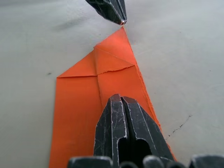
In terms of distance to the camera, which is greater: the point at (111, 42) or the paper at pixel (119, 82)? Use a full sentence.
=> Between the point at (111, 42) and the paper at pixel (119, 82), the one lying at greater depth is the point at (111, 42).
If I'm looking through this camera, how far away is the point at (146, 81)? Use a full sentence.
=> The camera is separated from the point at (146, 81) by 0.124 m.
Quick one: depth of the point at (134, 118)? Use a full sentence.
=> Looking through the camera, the point at (134, 118) is about 0.067 m away.
